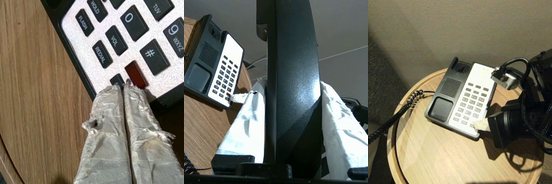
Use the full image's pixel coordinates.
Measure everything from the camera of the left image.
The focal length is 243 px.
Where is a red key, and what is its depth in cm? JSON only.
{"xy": [136, 74], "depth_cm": 12.5}
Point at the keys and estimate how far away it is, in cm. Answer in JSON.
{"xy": [134, 23], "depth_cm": 11.8}
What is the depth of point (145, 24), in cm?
11.5
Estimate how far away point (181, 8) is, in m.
0.103
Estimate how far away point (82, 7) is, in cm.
14.0
